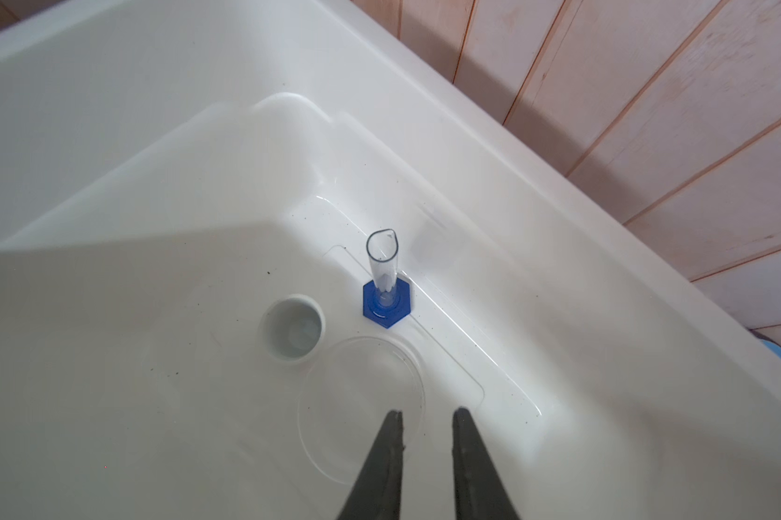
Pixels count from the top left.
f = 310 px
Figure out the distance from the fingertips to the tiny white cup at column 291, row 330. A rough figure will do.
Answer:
about 160 mm
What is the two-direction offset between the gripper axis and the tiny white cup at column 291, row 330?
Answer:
left by 94 mm; down by 61 mm
